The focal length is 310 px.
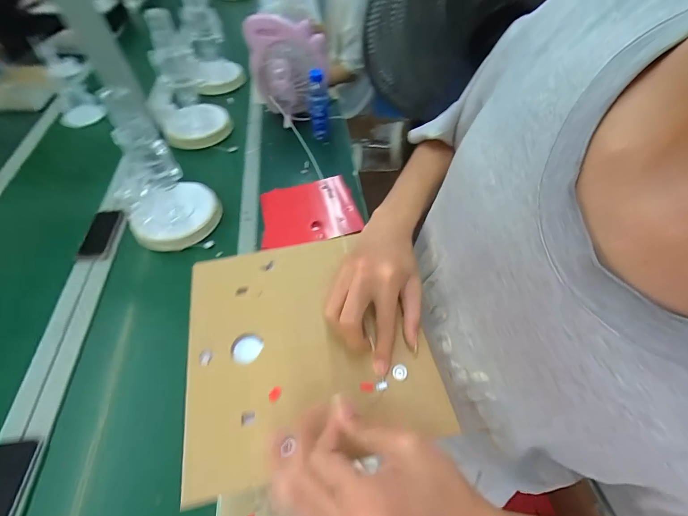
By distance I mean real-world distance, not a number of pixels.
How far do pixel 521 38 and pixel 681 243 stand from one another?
0.206 meters

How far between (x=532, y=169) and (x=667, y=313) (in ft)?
0.320

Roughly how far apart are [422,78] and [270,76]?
0.544 meters

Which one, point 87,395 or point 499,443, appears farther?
point 87,395

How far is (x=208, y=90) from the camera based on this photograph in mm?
1238

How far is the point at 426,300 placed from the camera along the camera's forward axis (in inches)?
12.96

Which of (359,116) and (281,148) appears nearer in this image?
(281,148)

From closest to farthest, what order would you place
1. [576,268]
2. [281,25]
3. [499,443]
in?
[576,268] → [499,443] → [281,25]

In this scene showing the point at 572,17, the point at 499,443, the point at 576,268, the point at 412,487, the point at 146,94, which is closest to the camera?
the point at 576,268

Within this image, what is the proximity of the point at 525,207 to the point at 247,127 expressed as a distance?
1065 mm

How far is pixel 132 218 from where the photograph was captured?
2.461ft

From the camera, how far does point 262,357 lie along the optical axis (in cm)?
29.8

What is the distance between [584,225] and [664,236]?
0.029 metres

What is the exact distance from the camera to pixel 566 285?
16.8 centimetres

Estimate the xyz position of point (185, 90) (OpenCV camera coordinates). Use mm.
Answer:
(-535, -565, 1060)

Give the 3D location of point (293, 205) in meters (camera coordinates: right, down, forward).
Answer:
(-0.140, -0.148, 0.874)

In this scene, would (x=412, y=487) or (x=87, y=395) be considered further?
(x=87, y=395)

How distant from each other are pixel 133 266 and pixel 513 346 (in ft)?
2.859

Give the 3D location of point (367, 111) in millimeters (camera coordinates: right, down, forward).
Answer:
(102, -639, 1368)

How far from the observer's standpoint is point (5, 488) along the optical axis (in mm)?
506

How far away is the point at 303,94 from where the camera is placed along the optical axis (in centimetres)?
99.7

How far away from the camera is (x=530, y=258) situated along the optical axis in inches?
7.39

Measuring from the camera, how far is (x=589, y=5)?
0.206 meters
